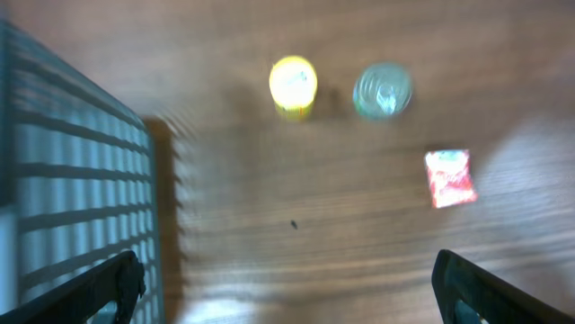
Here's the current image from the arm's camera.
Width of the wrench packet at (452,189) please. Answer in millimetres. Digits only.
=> 54
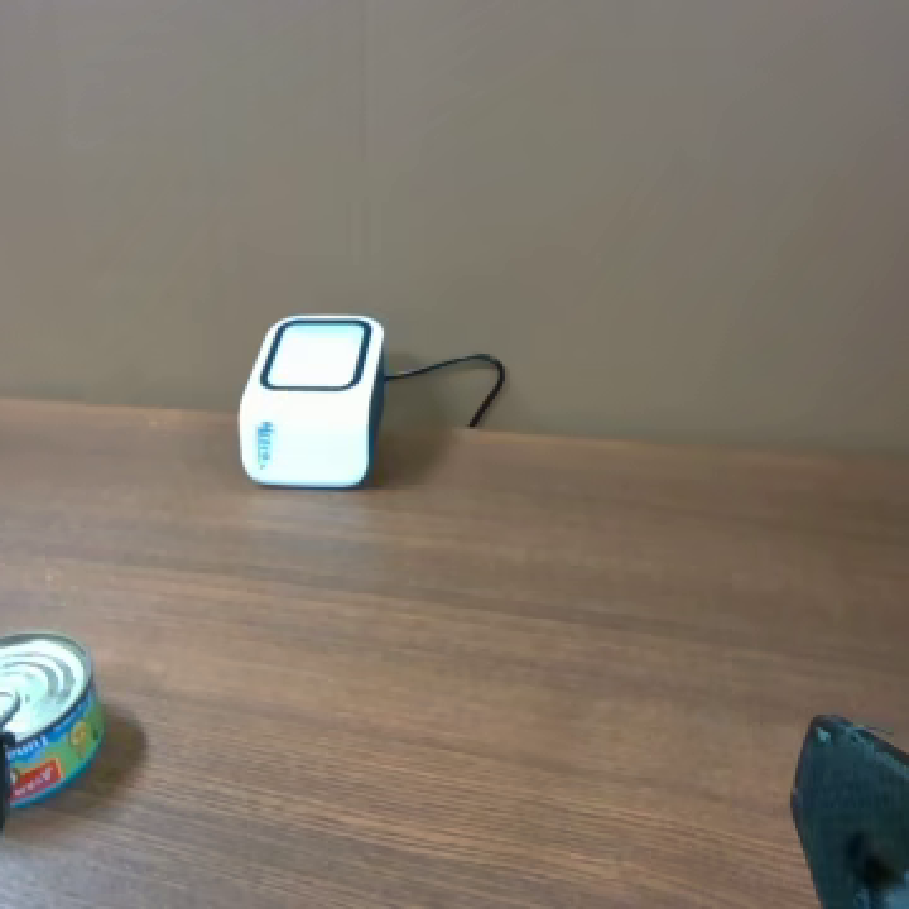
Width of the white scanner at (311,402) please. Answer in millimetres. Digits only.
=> 96
